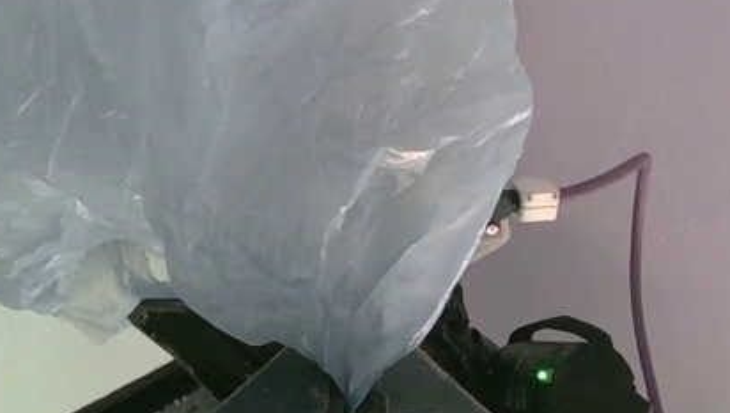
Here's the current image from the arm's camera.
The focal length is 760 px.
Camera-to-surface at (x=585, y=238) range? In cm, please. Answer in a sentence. It's about 82.1 cm away.
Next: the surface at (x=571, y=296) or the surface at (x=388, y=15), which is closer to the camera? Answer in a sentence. The surface at (x=388, y=15) is closest.
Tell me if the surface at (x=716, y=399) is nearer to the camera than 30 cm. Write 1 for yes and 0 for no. 0
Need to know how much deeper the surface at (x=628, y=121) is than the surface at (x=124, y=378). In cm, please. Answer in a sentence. The surface at (x=628, y=121) is farther by 31.9 cm.
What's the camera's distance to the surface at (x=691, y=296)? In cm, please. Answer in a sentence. It's roughly 77.4 cm from the lens.
